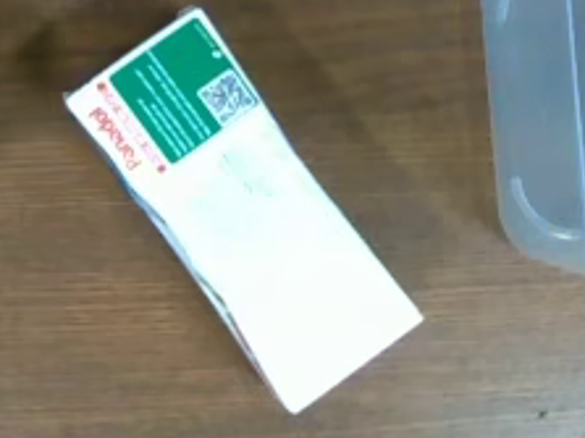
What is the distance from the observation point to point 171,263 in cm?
29.0

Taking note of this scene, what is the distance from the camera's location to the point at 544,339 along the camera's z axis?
316 mm

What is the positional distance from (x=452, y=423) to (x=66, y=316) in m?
0.140

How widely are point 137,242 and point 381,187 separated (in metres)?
0.087

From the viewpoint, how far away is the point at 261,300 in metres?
0.266

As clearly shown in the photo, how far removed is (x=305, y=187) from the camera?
0.266 metres

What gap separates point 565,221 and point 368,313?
6.4cm

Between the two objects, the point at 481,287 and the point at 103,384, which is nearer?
the point at 103,384

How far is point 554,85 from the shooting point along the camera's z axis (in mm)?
255

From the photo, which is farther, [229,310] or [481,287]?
[481,287]

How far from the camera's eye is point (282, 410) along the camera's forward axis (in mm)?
300

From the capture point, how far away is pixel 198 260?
262 mm

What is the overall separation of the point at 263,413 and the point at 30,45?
14.9 cm

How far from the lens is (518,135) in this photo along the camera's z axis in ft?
0.962

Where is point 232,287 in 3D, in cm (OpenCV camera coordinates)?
(-1.9, 2.1, 26.4)

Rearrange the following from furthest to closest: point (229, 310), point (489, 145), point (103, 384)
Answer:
point (489, 145)
point (103, 384)
point (229, 310)

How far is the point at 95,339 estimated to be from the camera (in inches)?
11.28

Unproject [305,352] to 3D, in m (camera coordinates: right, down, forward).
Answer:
(0.003, 0.041, 0.271)

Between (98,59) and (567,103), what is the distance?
14.9cm

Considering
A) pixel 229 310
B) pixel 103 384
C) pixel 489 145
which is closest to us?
pixel 229 310

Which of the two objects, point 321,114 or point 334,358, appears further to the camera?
point 321,114

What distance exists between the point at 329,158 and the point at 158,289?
2.92 inches

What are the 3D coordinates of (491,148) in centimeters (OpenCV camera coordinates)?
(6.9, -2.5, 30.9)
